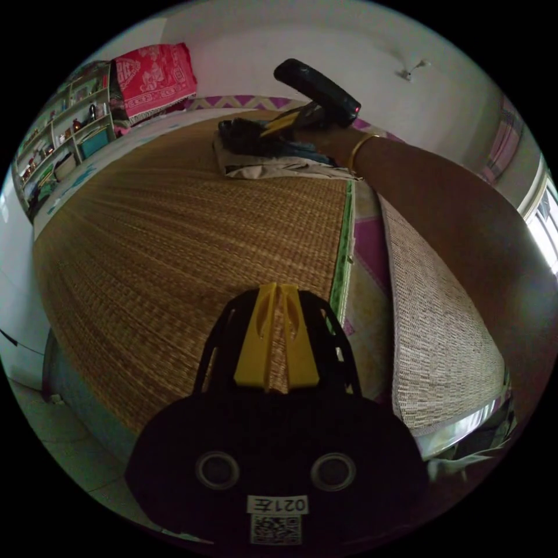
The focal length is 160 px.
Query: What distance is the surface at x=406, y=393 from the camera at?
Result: I'd estimate 6.8 inches.
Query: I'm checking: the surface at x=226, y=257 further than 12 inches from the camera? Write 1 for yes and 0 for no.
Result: 0
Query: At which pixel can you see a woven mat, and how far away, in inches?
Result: x=174, y=232, 8.8 inches
